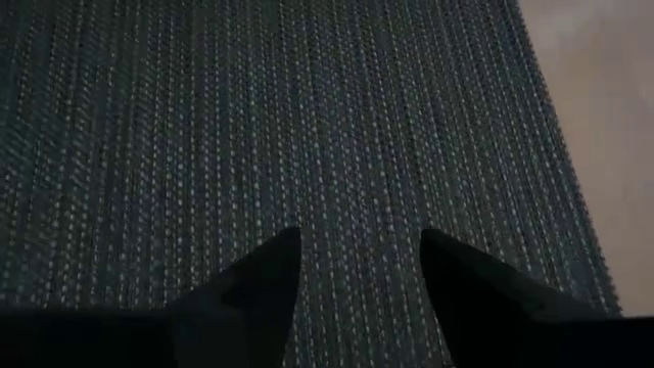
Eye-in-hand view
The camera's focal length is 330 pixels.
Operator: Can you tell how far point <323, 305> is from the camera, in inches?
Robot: 6.5
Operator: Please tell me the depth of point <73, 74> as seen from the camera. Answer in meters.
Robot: 0.202
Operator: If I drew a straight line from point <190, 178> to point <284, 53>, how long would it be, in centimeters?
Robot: 10.3
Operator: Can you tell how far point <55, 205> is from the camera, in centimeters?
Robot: 17.3
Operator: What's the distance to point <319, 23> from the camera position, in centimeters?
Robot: 23.0
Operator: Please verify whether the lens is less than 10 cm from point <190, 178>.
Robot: no
